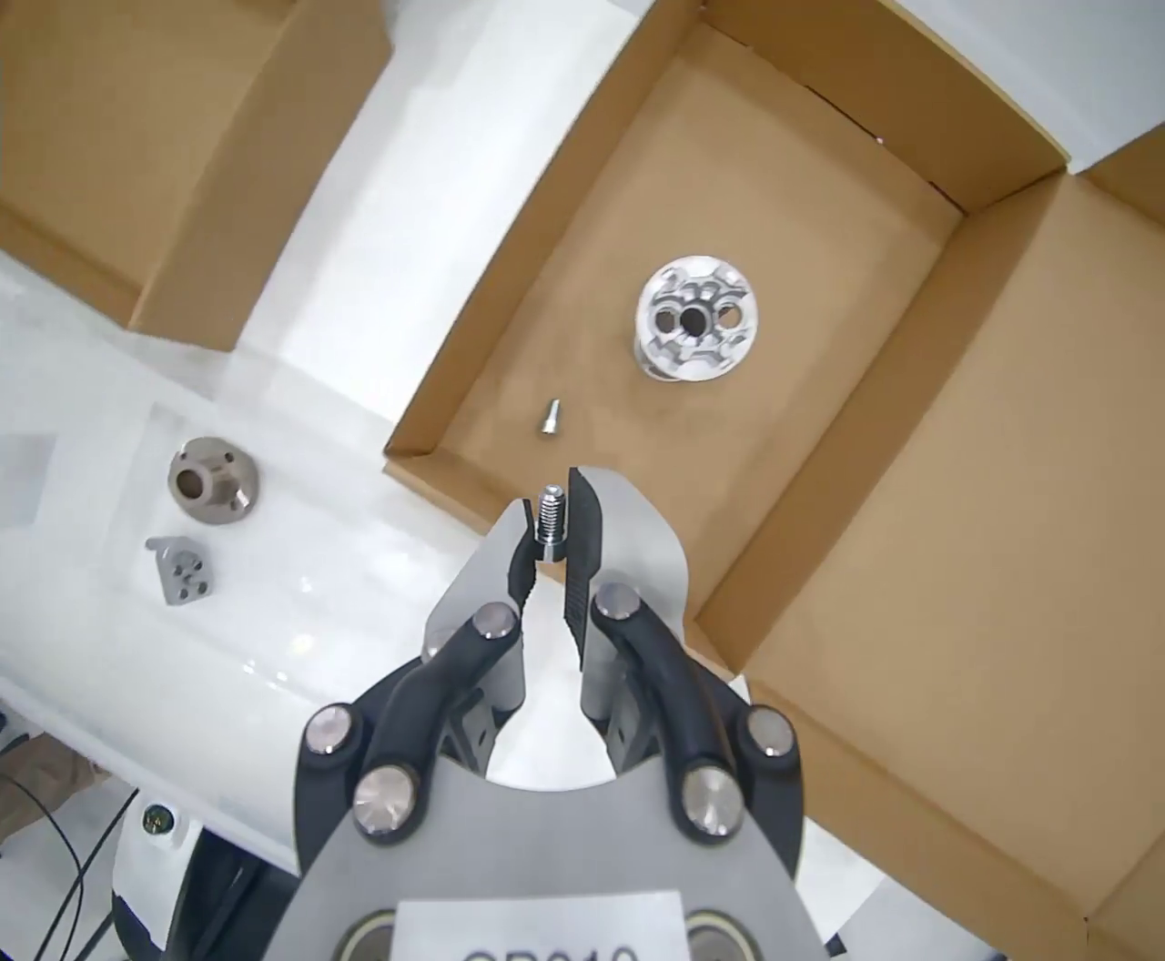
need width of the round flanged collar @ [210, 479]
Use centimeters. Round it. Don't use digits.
Six centimetres.
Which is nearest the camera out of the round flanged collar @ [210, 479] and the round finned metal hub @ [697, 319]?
The round finned metal hub.
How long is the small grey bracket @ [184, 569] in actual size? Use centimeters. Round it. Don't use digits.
Five centimetres.
